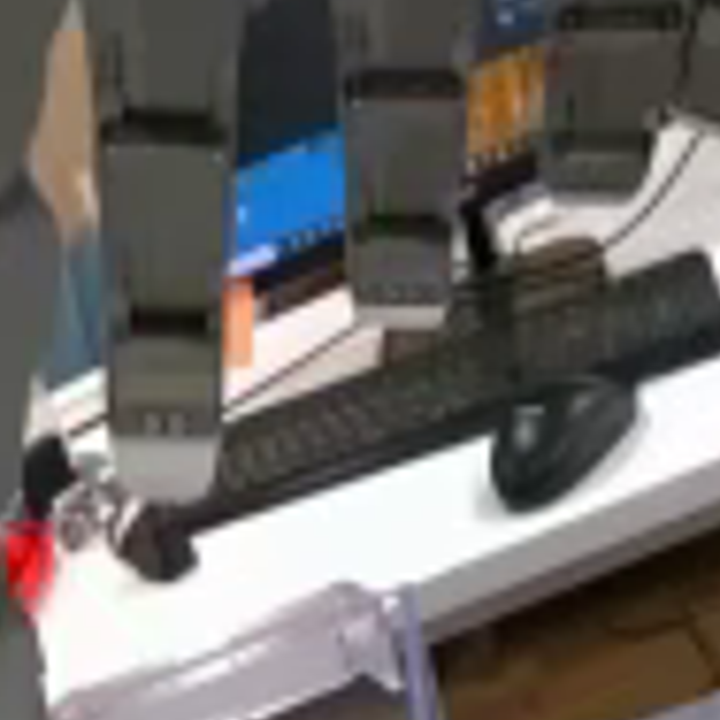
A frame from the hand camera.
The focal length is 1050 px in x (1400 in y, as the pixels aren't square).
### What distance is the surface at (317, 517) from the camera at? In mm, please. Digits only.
701

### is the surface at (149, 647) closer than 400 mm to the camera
No

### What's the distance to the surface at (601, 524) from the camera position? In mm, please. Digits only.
562

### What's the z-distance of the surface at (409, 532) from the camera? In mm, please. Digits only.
628

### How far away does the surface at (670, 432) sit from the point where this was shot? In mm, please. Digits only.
607

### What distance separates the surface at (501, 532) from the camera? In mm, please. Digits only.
582

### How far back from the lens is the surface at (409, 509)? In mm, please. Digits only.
654

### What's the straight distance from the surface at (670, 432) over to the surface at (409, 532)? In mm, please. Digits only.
157

